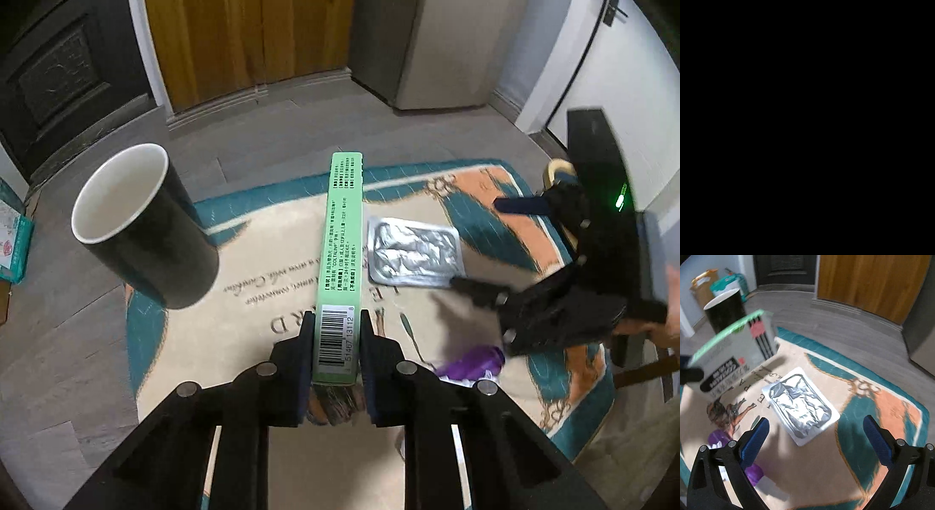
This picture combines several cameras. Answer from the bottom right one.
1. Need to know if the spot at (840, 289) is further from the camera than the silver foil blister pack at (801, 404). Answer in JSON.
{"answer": true}
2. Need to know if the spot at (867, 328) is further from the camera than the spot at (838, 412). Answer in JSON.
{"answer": true}
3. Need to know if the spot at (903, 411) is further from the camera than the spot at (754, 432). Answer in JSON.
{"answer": true}
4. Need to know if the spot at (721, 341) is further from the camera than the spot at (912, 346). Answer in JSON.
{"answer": false}
